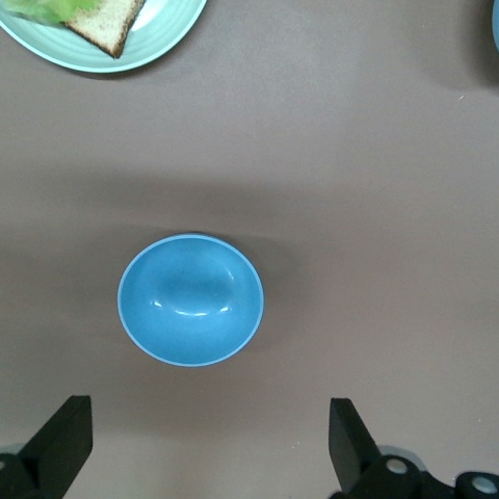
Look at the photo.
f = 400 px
Question: How far left or right of the fingertips is the blue bowl at x=189, y=296?
Answer: left: 4.0 centimetres

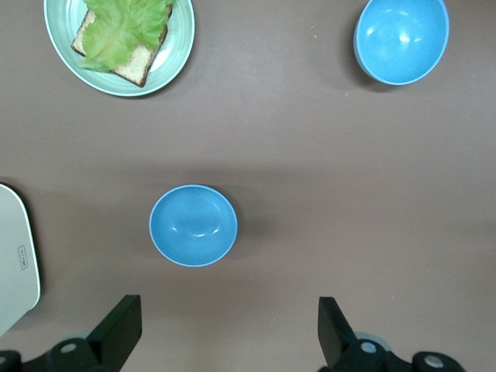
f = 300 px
Question: How far left or right of the fingertips is the blue bowl at x=194, y=221?
Answer: left: 8.5 centimetres

